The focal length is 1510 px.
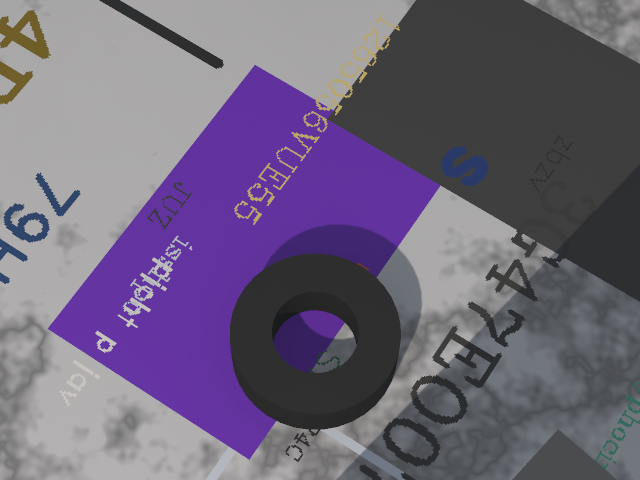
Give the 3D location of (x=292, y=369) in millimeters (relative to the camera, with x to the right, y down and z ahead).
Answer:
(-10, 47, 547)

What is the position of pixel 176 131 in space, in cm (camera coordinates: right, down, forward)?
(-5.8, -4.4, 60.8)

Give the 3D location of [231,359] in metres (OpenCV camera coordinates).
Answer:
(-0.033, 0.045, 0.568)

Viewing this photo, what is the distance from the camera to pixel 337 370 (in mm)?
547

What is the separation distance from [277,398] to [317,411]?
0.01m

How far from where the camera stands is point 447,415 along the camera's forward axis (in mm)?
561

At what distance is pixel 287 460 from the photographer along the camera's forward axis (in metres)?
0.55

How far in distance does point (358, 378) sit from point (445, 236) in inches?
3.03

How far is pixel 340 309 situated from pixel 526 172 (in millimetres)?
99

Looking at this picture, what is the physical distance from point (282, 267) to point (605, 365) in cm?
12.8

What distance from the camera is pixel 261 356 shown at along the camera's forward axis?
549 mm

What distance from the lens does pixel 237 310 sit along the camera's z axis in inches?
21.89

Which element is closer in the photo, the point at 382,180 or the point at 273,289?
the point at 273,289

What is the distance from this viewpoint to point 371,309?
55.7cm

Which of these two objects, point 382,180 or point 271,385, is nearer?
point 271,385

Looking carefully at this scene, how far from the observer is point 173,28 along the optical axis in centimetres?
62.8

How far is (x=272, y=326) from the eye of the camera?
554mm

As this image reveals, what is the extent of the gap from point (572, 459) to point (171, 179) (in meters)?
0.27

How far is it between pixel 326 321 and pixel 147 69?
5.22 inches

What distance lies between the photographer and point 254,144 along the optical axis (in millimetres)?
606
